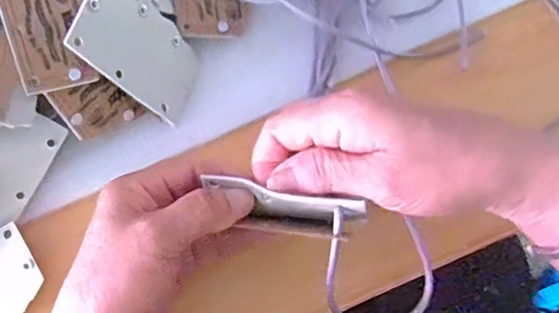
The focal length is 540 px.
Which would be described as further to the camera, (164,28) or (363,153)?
(164,28)

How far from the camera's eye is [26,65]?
29.2 centimetres

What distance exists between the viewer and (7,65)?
0.29m

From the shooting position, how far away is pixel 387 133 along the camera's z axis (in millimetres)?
255

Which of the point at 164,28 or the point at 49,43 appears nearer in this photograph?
the point at 49,43

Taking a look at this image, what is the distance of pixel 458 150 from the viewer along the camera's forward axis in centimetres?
25.3

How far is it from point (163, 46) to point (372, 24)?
13.7cm

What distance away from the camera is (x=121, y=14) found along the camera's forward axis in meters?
0.32

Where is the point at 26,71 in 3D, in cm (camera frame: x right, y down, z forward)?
(-14.0, -4.8, 29.2)

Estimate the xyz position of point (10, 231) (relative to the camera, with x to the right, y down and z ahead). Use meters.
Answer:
(-0.156, 0.042, 0.294)

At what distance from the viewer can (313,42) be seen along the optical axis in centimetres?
37.0

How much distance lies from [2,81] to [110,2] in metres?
0.08

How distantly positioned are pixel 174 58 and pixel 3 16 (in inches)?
4.06

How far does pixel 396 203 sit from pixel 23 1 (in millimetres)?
228

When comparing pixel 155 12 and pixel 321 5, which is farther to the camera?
pixel 321 5

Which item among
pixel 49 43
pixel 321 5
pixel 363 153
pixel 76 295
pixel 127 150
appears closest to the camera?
pixel 76 295

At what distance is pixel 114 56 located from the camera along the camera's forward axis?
0.31 meters

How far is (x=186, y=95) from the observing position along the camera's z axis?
352 mm

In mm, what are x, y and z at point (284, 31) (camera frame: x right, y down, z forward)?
(1, -80, 370)

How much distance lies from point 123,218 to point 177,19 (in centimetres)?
15.8

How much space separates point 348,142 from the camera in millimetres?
265

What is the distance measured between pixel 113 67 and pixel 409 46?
0.19m

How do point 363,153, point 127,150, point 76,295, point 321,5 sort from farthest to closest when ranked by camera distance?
point 321,5
point 127,150
point 363,153
point 76,295
